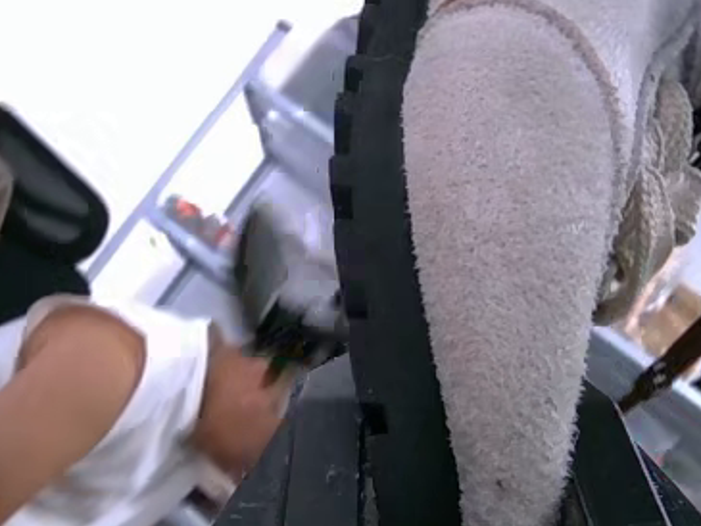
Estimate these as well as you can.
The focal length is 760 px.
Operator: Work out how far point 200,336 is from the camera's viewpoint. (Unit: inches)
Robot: 41.5 in from the camera.
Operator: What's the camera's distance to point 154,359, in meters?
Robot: Point 154,359 sits about 0.939 m away.
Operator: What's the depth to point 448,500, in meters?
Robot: It's roughly 0.066 m from the lens.
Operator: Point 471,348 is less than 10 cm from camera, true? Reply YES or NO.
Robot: YES
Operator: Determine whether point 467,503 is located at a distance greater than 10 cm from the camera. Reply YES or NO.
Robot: NO
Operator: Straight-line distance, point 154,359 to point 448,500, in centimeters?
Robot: I'd say 91.4 cm.
